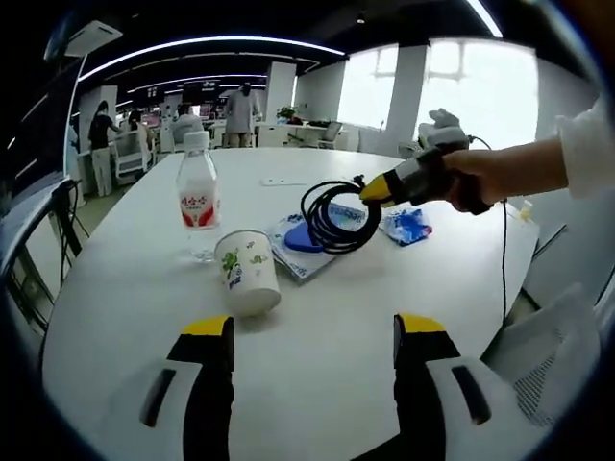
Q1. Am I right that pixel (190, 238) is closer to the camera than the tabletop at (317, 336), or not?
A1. No

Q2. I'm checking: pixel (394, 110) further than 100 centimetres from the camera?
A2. Yes

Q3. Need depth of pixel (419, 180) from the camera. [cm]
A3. The camera is 22.6 centimetres from pixel (419, 180).

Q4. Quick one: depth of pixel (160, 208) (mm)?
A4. I'd estimate 371 millimetres.

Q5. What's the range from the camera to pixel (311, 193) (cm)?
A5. Pixel (311, 193) sits about 52.4 centimetres away.

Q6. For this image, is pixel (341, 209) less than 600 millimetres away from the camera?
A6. Yes

